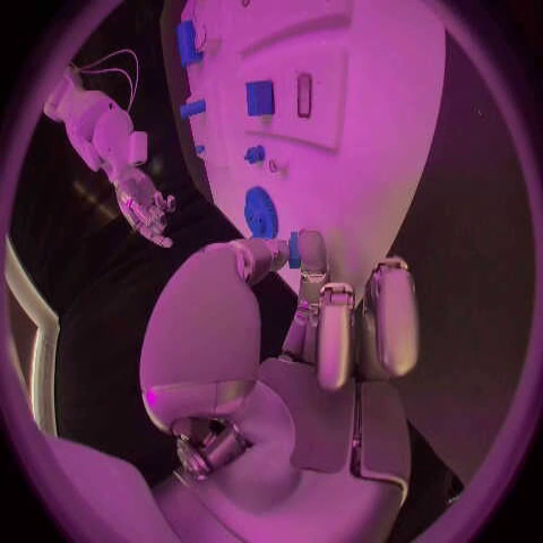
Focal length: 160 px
Along the viewing axis, the surface at 212,167 lies beyond the surface at 351,208 by 182 millimetres.
The surface at 330,241 has a depth from the camera of 130 millimetres.
From the viewpoint of this photo, the blue gear seen at 261,210 is 180 millimetres away.
The distance from the camera to the surface at 222,204 comes out to 324 millimetres.
The nearer to the camera, of the surface at 278,183 and the surface at 381,157, is the surface at 381,157.
The surface at 141,277 appears at a camera distance of 697 millimetres.
